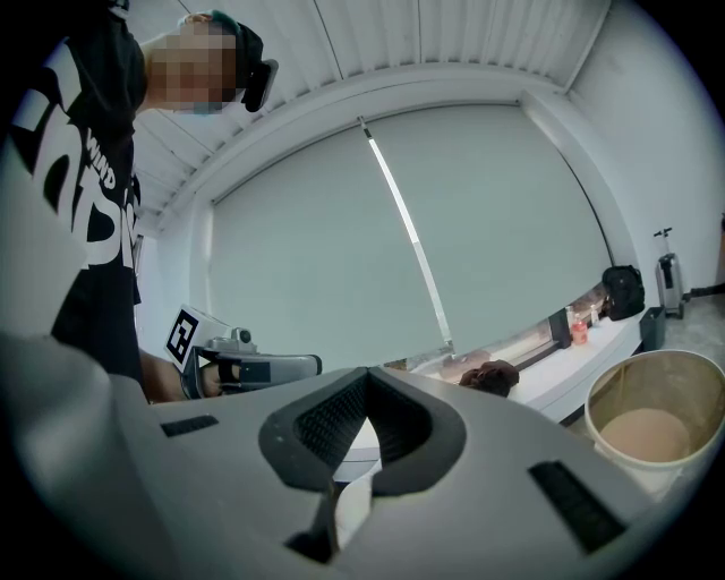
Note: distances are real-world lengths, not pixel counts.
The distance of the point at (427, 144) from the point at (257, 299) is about 167.3 centimetres.
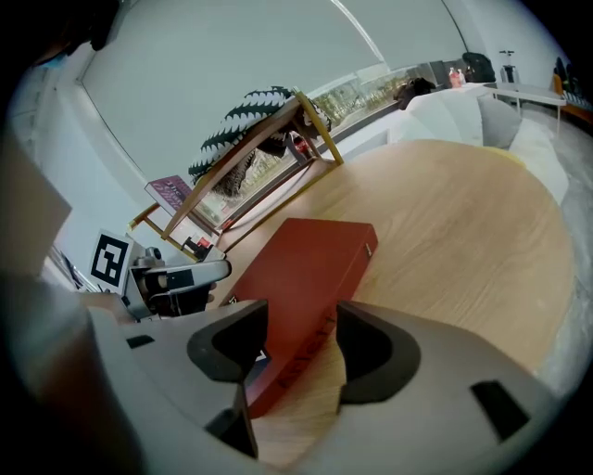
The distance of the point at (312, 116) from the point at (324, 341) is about 47.7 centimetres.
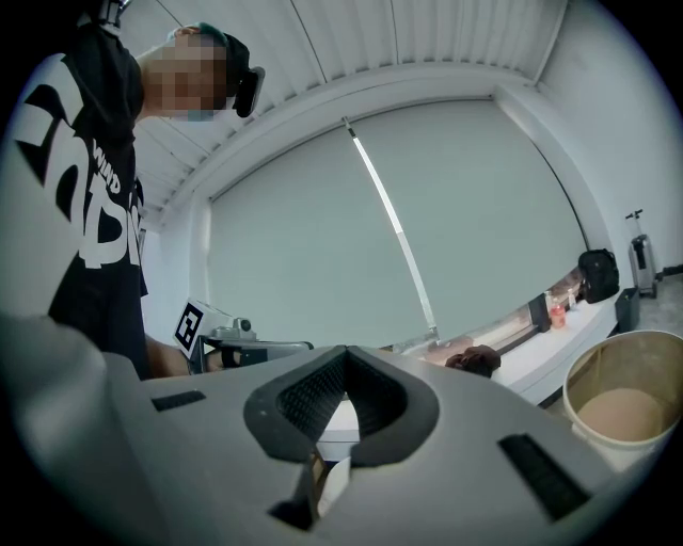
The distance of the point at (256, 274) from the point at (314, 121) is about 145.0 centimetres.
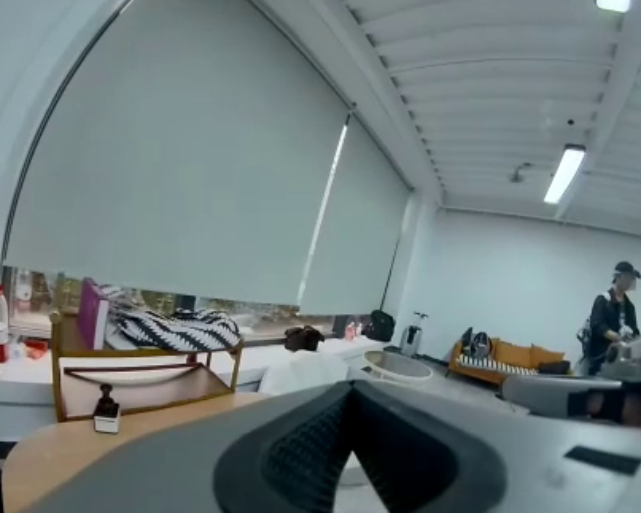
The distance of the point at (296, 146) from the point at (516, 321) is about 373.5 centimetres.
